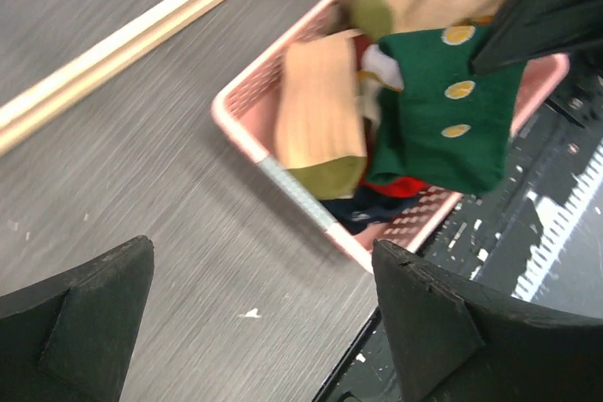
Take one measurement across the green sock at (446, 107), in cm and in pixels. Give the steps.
True span ≈ 10.7 cm
Endpoints: (379, 101), (513, 113)
Span in pixels = √((513 − 379)² + (113 − 101)²) = 135 px
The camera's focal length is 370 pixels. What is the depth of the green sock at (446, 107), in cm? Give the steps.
Depth = focal length × true span ÷ span in pixels = 370 × 10.7 ÷ 135 = 29.3 cm
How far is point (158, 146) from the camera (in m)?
0.377
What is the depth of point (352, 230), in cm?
36.6
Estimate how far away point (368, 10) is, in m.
0.318
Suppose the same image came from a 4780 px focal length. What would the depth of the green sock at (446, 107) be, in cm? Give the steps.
Depth = focal length × true span ÷ span in pixels = 4780 × 10.7 ÷ 135 = 378.9 cm
